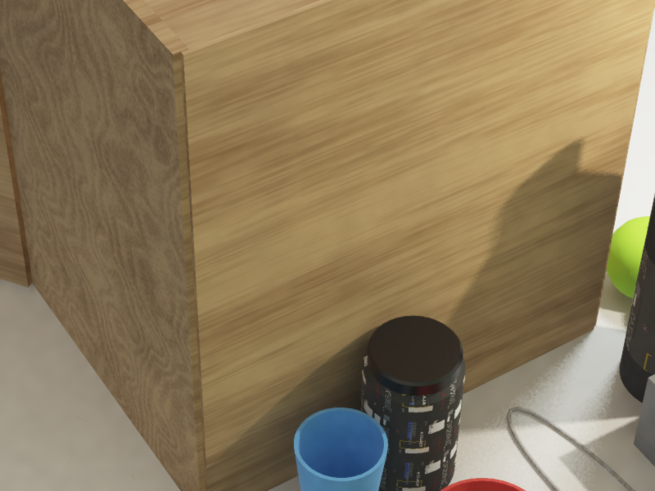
Question: Camera-to-jar located at (415,400) range?
Answer: Roughly 1.3 m from the viewpoint.

Question: From the camera's point of view, which is nearer: the spot at (4,480) or the spot at (381,48)?
Answer: It's the spot at (381,48).

Question: Which is the more faraway one, the spot at (524,256) or the spot at (434,15)?
Answer: The spot at (524,256) sits farther back.

Question: depth from camera for the spot at (311,137)
Answer: 1.2 m.

Question: depth of the spot at (260,128)
Answer: 1.1 m or so.

Question: Distance of the jar located at (415,400) relative to the spot at (260,128)?
Answer: 0.3 m or so.

